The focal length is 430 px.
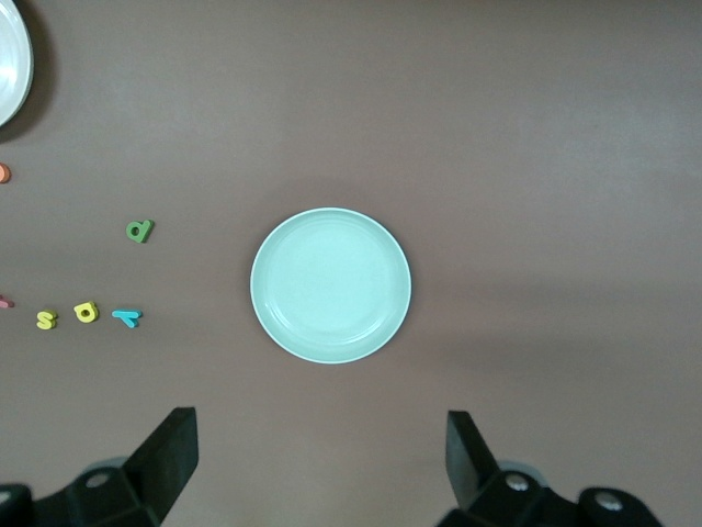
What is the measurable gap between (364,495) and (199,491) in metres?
0.24

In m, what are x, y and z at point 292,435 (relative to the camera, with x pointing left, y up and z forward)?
(0.086, -0.238, 0.592)

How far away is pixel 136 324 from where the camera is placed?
1.838 feet

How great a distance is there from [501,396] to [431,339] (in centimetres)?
12.8

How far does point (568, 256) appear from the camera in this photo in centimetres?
53.9

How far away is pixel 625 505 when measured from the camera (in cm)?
9.3

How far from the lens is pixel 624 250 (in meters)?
0.54

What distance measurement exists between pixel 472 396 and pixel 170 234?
17.83 inches

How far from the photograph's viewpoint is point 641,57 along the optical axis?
49.4cm

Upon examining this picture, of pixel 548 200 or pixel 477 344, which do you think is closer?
pixel 548 200

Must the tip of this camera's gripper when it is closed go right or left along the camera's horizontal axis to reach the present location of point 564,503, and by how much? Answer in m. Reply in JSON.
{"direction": "right", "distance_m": 0.063}

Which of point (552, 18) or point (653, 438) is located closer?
point (552, 18)

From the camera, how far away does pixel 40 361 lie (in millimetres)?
576

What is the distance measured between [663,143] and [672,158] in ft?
0.08

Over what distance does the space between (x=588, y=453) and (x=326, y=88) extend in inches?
23.77

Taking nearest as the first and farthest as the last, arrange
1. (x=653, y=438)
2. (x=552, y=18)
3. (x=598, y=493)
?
(x=598, y=493)
(x=552, y=18)
(x=653, y=438)

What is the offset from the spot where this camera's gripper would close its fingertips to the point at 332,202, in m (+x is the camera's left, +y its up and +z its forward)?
(0.015, 0.138, 0.365)

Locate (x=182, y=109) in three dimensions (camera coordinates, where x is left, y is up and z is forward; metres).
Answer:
(0.207, 0.188, 0.510)

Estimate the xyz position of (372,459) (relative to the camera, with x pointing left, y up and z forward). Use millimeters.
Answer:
(-26, -274, 597)

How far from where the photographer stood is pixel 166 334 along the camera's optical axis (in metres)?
0.57

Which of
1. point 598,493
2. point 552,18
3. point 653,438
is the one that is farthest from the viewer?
point 653,438

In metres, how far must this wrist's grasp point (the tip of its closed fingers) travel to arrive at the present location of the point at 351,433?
0.46

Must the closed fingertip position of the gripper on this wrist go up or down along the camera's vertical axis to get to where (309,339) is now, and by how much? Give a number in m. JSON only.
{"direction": "down", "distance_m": 0.037}

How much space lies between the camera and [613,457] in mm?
591

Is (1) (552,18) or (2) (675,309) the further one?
(2) (675,309)

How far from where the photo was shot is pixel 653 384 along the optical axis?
22.45 inches

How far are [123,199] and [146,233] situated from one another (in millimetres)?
51
